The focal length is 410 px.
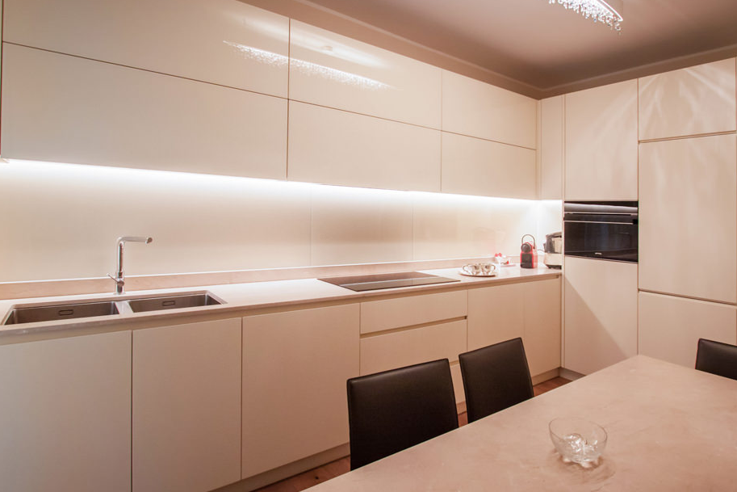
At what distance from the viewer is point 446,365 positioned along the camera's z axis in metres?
1.40

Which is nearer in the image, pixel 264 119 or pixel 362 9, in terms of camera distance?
pixel 264 119

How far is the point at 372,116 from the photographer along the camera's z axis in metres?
2.71

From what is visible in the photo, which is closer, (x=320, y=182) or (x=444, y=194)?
(x=320, y=182)

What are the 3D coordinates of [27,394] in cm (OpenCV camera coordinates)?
(-125, 55, 150)

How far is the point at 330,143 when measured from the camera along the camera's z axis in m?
2.54

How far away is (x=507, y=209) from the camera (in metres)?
4.01

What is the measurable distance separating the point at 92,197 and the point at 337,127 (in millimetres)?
1399

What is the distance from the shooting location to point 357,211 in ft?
9.94

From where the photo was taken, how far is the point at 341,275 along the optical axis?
9.66ft

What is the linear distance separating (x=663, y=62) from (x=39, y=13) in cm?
444

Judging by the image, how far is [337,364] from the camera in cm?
223

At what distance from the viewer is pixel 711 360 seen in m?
1.77

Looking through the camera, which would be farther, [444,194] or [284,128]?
[444,194]

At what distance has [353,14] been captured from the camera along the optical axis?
2952mm

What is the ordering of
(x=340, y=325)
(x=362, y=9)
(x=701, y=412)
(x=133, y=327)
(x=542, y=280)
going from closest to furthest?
(x=701, y=412), (x=133, y=327), (x=340, y=325), (x=362, y=9), (x=542, y=280)

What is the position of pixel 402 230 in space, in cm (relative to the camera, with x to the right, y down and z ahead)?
(27, -12, 329)

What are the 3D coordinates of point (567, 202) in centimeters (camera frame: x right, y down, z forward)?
(176, -38, 358)

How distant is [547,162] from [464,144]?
1007 mm

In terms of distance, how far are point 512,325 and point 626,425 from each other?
77.9 inches

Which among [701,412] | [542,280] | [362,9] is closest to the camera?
[701,412]

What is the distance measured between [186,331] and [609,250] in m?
3.13

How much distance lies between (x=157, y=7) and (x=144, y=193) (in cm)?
93
